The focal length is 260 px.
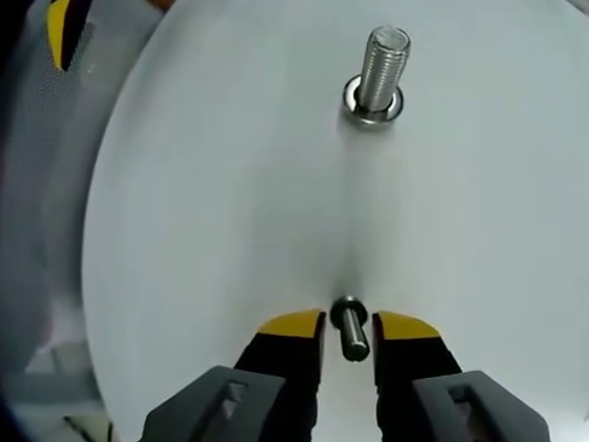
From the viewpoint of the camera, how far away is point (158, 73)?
0.17 metres

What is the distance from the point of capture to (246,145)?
6.02 inches

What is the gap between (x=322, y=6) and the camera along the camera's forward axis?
0.16 meters

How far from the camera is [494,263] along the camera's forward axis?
0.12m

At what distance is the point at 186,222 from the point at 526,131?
0.25 meters

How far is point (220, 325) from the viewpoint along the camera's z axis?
5.67 inches

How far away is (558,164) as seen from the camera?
0.12 m

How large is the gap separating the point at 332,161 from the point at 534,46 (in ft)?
0.87

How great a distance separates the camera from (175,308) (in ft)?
0.49

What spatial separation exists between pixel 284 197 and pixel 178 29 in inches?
8.13

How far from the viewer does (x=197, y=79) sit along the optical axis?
166mm

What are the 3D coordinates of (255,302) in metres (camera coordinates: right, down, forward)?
(-0.024, 0.047, 0.142)

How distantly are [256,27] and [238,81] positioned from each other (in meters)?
0.06

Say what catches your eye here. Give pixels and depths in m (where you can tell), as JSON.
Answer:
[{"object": "large silver threaded bolt", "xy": [380, 75], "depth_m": 0.097}, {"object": "white counter", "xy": [499, 220], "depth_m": 0.125}, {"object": "small grey metal bolt", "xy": [350, 331]}]

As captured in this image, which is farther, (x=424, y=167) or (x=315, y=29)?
(x=315, y=29)

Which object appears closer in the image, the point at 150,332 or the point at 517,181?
the point at 517,181

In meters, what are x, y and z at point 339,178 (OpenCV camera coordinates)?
(0.026, -0.024, 0.143)

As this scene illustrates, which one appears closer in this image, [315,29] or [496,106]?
[496,106]
